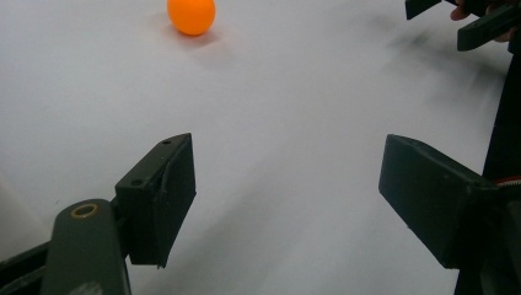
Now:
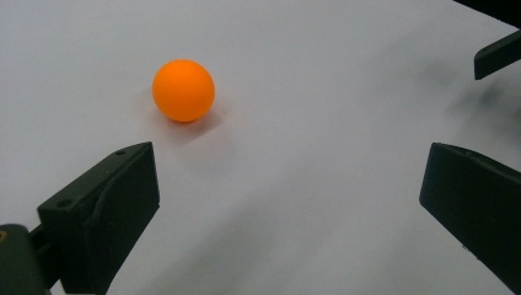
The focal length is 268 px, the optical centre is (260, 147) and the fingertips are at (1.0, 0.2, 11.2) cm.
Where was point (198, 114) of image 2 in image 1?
[202, 29]
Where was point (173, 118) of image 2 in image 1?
[184, 29]
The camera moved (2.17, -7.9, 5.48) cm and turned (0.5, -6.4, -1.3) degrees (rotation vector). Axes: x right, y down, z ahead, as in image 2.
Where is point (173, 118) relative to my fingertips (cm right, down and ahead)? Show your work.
In image 1: (184, 29)
Lens distortion: small
Without the rotation = (184, 29) rotated by (-0.5, 6.4, 1.3) degrees = (218, 33)
Disparity in y = 33 - 118 = -85 px
Pixels from centre = 33 - 147 = -114 px
Depth = (focal length * move down - pixels from centre * move ahead) / disparity = (268 * (-7.9) - (-114) * 5.48) / (-85) = (-2117.2 - (-624.72)) / (-85) = -1492.48 / (-85) = 17.6 cm
Right of the camera = (x - centre x) * depth / focal length = (173 - 260) * 17.6 / 268 = -5.7 cm
Down from the camera = (y - centre y) * depth / focal length = (118 - 147) * 17.6 / 268 = -1.9 cm
Offset = (right, down, depth) - fingertips = (-5.7, -1.9, 17.6) - (1.0, 0.2, 11.2) = (-6.7, -2.1, 6.4) cm
Between the fingers? no
